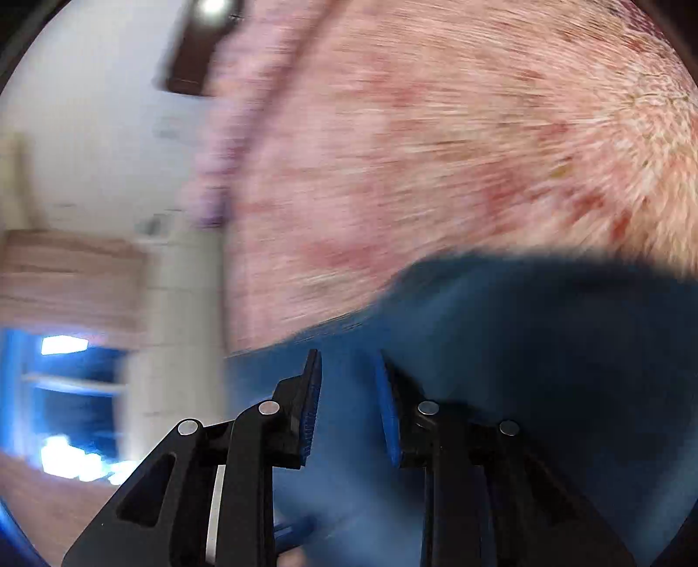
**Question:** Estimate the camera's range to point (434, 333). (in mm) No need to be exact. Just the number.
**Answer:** 97

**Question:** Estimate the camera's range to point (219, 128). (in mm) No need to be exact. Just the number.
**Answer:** 487

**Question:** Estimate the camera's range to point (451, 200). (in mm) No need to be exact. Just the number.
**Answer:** 103

